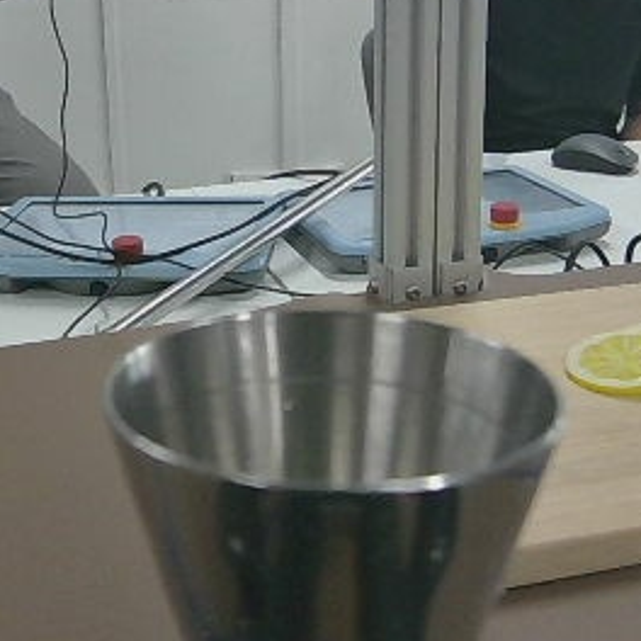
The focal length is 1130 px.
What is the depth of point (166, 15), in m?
2.589
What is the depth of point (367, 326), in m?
0.235
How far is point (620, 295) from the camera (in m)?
0.667
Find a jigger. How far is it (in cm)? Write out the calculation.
Location: (367, 596)
Endpoints: (149, 535), (515, 535)
Span in the image = 515 − 149 = 366 px
True span ≈ 6.3 cm
Depth = focal length × true span / span in the image = 1130 × 6.3 / 366 = 19.5 cm
